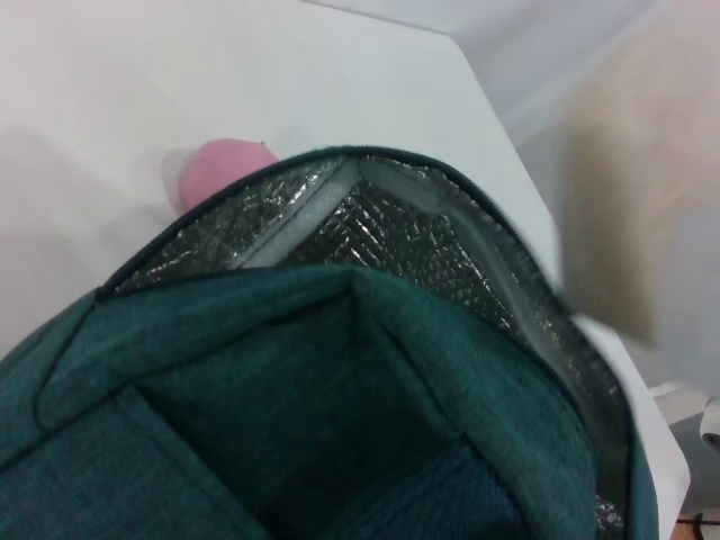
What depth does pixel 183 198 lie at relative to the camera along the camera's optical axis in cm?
38.4

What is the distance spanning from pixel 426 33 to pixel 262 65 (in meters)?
0.321

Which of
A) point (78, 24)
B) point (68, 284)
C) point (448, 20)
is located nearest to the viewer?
point (68, 284)

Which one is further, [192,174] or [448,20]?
[448,20]

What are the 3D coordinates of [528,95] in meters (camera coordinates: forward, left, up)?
(1.098, -0.280, 0.284)

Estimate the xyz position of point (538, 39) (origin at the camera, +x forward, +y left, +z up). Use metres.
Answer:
(0.902, -0.243, 0.305)

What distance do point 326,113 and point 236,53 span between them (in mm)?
88

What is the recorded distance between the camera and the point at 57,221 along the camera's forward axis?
12.56 inches

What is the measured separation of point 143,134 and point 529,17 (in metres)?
0.595

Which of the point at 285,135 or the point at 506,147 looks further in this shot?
the point at 506,147

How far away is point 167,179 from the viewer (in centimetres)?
38.2

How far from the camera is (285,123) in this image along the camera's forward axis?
49.1cm

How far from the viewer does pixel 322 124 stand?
0.527m

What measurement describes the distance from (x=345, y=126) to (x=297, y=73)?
56 mm

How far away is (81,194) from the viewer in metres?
0.335

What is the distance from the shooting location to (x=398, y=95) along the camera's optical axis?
0.651m

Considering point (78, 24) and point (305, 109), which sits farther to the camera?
point (305, 109)

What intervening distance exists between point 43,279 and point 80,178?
0.205 ft

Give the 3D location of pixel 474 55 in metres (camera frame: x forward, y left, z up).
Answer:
(0.869, -0.154, 0.275)

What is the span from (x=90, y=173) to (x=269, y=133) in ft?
0.507

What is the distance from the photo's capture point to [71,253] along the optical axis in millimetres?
316

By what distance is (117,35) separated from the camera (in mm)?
402

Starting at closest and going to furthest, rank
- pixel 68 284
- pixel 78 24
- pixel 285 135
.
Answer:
pixel 68 284 → pixel 78 24 → pixel 285 135
